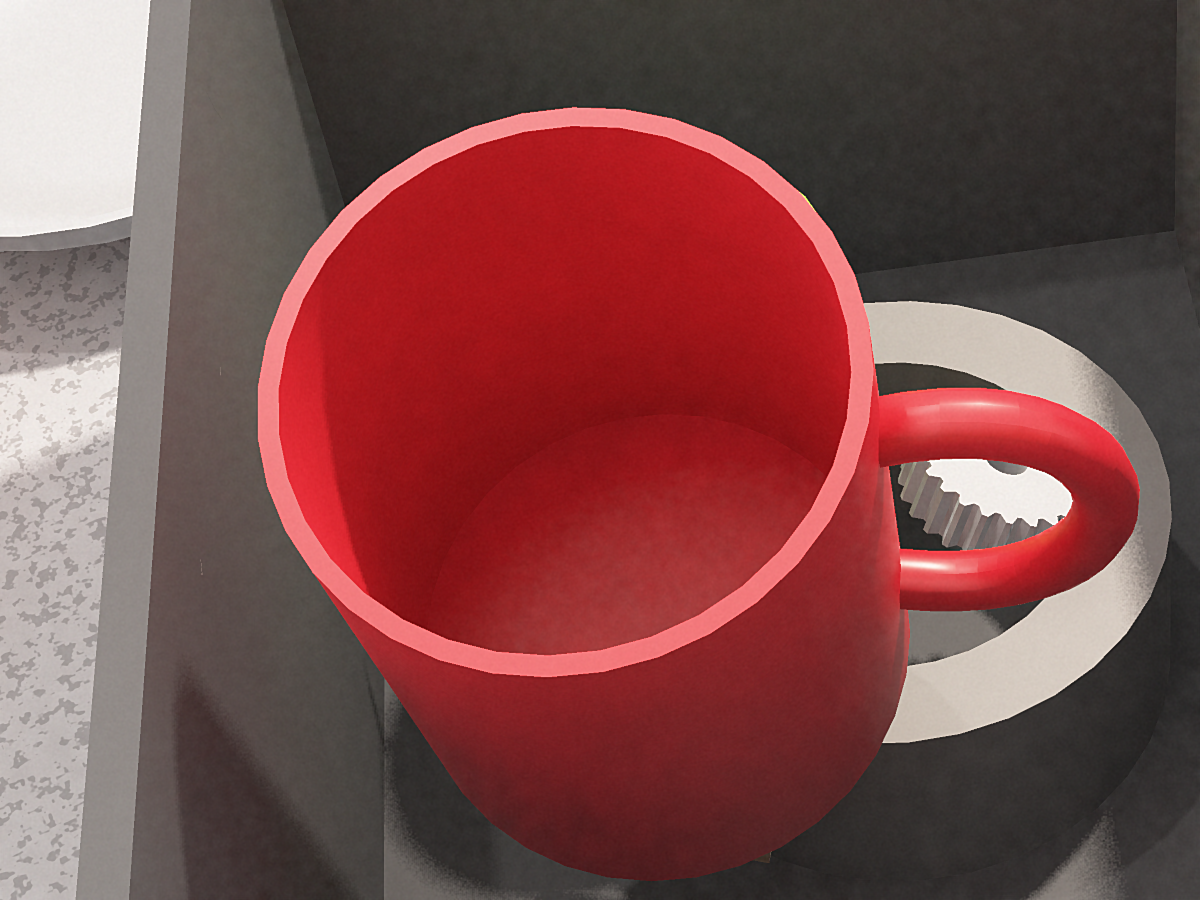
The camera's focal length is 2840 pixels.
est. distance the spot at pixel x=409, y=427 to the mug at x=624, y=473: 5.3 cm
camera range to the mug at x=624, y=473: 49.6 cm
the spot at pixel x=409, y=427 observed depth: 45.6 cm
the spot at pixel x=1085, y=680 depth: 52.4 cm
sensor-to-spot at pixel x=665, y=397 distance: 49.2 cm
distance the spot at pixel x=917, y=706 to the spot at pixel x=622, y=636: 6.9 cm
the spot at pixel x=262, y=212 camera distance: 53.7 cm
